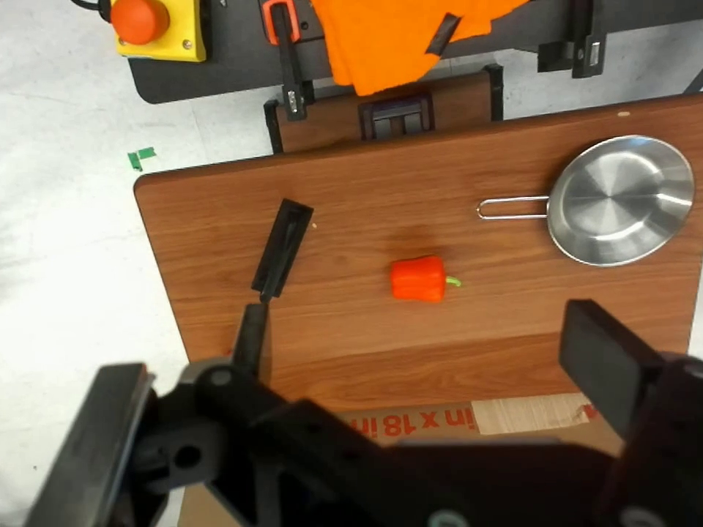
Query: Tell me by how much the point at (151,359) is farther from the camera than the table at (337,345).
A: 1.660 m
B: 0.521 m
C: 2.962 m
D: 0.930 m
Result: D
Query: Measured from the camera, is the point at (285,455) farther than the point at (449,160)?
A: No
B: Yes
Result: A
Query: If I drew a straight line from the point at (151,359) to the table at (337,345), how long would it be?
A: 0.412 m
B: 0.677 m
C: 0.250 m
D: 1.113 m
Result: D
